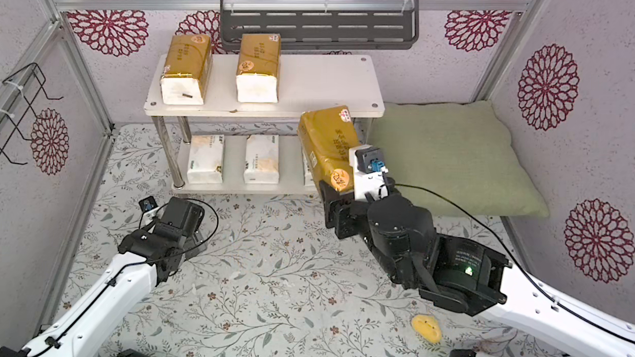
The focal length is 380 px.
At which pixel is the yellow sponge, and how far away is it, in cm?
(430, 329), 81.7 cm
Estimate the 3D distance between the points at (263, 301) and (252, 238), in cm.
16.7
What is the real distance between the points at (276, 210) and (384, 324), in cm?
37.9
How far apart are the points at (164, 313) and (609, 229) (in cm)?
95.3
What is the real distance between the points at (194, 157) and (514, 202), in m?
0.810
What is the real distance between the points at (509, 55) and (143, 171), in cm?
108.9
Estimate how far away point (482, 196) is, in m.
0.936
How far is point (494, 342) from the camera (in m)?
0.819
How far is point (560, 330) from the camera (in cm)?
41.4
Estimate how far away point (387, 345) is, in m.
0.820
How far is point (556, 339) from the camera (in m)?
0.424
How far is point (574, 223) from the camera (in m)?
0.856
